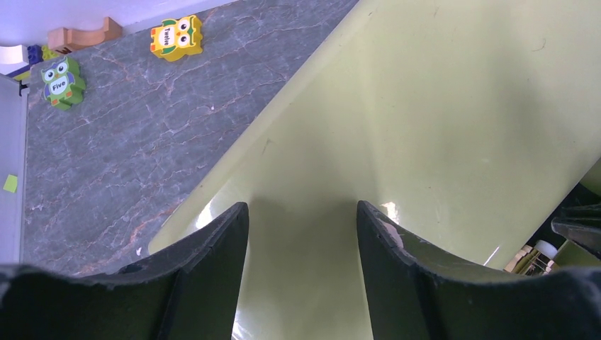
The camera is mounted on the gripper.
Input: The spot at pixel 256,178 — depth? A rough figure will do. Say it as you would aloud.
Output: sixteen centimetres
Input: ok so the spot at pixel 310,128 and the spot at pixel 231,95, which one is further away from the camera in this shot
Output: the spot at pixel 231,95
Input: Estimate the camera's range to the spot at pixel 544,207. A rough figure will do. Say it as you would aloud.
Output: fifteen centimetres
Input: What's the straight distance from the spot at pixel 573,210 over to the spot at pixel 231,95? A rough figure will do. Say it as you would aloud.
Output: thirty-six centimetres
